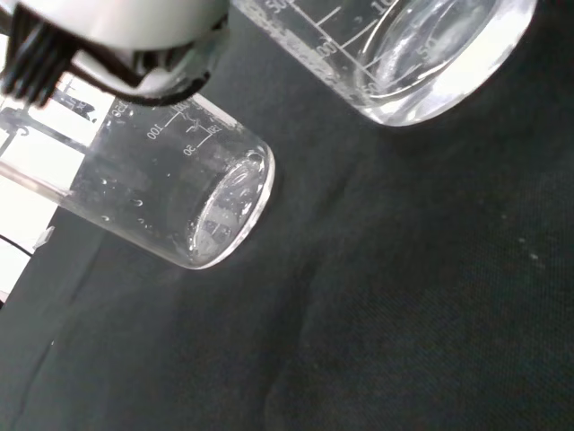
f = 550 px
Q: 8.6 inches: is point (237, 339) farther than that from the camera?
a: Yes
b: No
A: b: No
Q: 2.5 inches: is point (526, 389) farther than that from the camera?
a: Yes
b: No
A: a: Yes
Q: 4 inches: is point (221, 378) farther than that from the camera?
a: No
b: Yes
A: b: Yes
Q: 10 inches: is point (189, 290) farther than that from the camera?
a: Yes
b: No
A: b: No
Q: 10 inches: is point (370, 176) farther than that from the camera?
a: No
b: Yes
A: a: No
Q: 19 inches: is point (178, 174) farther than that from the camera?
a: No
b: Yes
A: a: No
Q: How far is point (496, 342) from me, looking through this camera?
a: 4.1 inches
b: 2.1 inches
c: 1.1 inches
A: a: 4.1 inches
